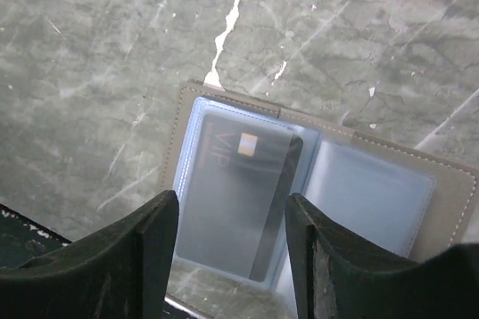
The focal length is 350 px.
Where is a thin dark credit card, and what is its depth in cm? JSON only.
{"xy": [244, 165], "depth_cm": 19.9}
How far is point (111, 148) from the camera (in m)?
0.218
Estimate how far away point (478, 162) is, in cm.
17.4
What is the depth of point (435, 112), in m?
0.175
